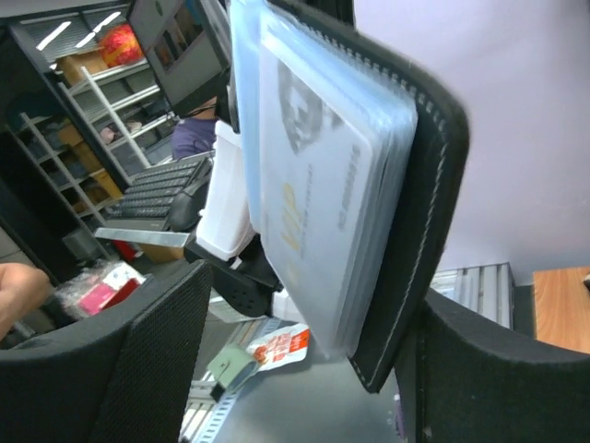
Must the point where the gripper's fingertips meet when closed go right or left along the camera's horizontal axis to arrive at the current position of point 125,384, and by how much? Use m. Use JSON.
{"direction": "left", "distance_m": 0.035}

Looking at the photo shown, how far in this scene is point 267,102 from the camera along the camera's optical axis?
0.374 feet

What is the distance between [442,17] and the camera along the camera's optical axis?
535 millimetres

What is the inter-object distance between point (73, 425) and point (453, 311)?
3.12 inches

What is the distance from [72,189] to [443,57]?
15.907 ft

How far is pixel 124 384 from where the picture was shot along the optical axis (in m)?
0.081

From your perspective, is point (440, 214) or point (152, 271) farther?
point (152, 271)

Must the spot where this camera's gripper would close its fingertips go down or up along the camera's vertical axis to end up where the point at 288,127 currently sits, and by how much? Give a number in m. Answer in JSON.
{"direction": "up", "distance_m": 0.044}

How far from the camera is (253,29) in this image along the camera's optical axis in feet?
0.375

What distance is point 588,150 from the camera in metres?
0.544

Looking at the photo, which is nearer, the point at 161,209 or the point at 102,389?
the point at 102,389

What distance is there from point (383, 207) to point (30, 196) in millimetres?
4946

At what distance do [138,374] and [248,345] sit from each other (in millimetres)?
800

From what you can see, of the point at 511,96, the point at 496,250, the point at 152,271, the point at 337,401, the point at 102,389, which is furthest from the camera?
the point at 152,271

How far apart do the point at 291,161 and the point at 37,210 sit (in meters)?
4.890

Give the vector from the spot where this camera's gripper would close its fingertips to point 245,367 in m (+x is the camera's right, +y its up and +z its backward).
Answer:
(-0.094, -0.260, -0.613)

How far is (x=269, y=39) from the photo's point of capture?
10.4 cm

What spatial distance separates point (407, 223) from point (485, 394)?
35 mm

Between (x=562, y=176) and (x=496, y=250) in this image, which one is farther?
(x=496, y=250)

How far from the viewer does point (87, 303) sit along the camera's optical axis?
3.295 meters

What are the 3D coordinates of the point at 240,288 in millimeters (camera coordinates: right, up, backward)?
(-64, -79, -476)

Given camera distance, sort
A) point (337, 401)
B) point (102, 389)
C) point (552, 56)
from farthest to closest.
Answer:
point (337, 401)
point (552, 56)
point (102, 389)

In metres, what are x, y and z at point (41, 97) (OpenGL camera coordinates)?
(-2.596, 1.276, -4.154)

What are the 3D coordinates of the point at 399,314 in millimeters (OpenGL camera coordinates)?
(26, -23, -96)

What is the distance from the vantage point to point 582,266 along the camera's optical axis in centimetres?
63.7

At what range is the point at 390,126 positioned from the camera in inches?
2.83

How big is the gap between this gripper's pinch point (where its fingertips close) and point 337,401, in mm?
542
